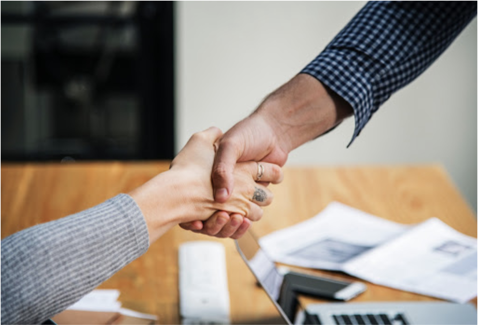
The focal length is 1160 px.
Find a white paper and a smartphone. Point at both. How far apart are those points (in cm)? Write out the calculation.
White paper: at (330, 238), depth ≈ 169.3 cm
Smartphone: at (321, 286), depth ≈ 153.7 cm
Gap in the image plane ≈ 5.8 cm
Depth gap = 169.3 - 153.7 = 15.6 cm
Straight-line distance = √(gap in the image plane² + depth gap²) = √(5.8² + 15.6²) = 16.6 cm
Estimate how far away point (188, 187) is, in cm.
151.7
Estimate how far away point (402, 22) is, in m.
1.67
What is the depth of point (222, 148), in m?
1.57
